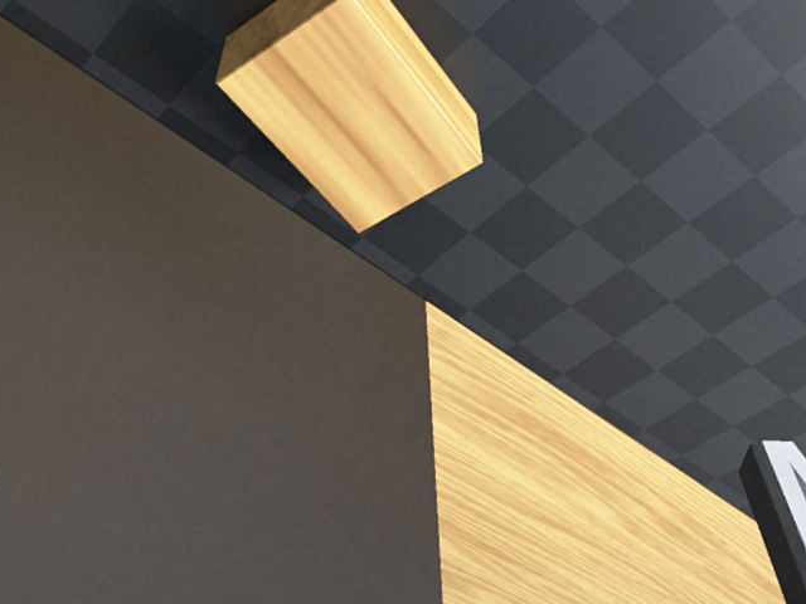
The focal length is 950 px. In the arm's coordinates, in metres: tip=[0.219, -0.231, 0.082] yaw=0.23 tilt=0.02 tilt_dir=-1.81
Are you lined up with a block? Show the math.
Block: at (351, 102)
Going straight down, the gripper lands at: (371, 116)
Error right in the picture ≈ -0.003 m
Error up in the picture ≈ 0.003 m
Picture right, in the arm's axes = (cos(yaw), sin(yaw)) = (cos(0.23), sin(0.23)) = (0.974, 0.228)
Picture up, in the arm's axes = (-sin(yaw), cos(yaw)) = (-0.228, 0.974)
Move = error right * picture right + error up * picture up = -0.003 * (0.974, 0.228) + 0.003 * (-0.228, 0.974) = (-0.004, 0.002) m
Goal = tip + move = (0.219, -0.231) + (-0.004, 0.002) = (0.215, -0.229) m
Length of the move = sqrt((-0.004)^2 + 0.002^2) = 0.004 m
Lined up (within 0.02 m)? 0.004 < 0.02, so yes
